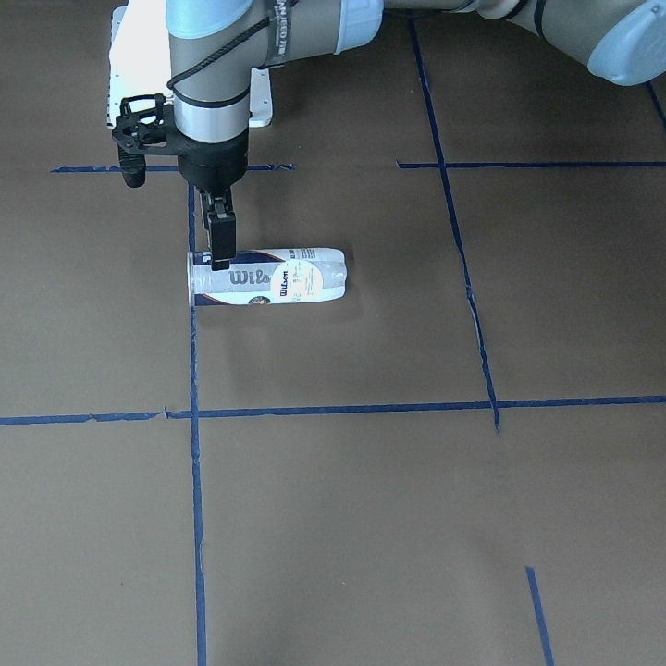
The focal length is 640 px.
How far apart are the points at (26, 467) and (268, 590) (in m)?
0.333
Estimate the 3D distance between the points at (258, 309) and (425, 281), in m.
0.248
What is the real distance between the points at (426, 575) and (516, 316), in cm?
39.1
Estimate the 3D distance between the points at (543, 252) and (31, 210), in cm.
77.1
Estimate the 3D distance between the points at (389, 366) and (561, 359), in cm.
24.3
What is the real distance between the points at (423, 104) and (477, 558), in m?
0.720
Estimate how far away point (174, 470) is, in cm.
80.6
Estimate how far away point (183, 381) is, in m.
0.849
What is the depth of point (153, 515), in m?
0.781
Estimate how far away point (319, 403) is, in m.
0.845
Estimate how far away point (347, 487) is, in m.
0.805
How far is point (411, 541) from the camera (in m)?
0.779
